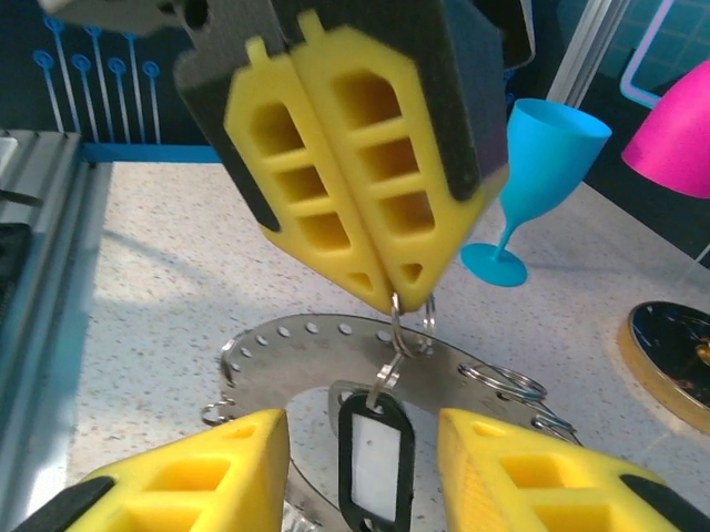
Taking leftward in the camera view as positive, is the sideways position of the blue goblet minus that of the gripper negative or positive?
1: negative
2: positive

1: negative

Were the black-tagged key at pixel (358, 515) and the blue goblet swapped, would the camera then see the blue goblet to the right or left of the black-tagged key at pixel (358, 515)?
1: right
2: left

2: left

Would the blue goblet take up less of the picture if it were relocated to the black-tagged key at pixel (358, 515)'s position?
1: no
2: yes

1: no

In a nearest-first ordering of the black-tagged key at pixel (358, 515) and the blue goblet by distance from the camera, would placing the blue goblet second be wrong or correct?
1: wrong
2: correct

2: correct

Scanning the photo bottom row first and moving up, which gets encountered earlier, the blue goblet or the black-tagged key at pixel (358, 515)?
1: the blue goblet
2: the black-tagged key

2: the black-tagged key

